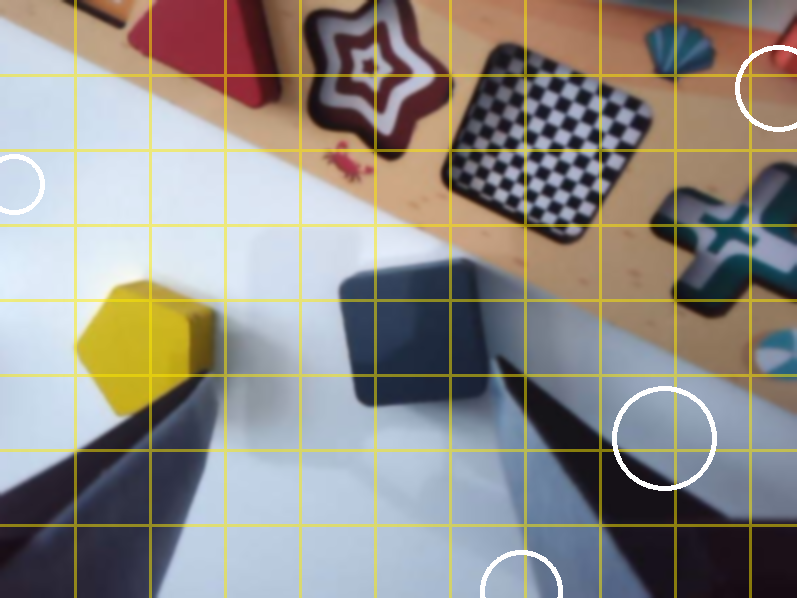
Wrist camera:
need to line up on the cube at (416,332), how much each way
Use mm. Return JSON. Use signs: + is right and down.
{"right_mm": 15, "down_mm": -6}
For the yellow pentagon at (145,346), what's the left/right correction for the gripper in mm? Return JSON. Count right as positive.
{"right_mm": -55}
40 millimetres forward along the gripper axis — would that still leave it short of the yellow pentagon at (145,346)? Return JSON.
{"answer": false}
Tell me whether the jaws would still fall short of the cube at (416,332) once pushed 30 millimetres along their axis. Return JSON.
{"answer": false}
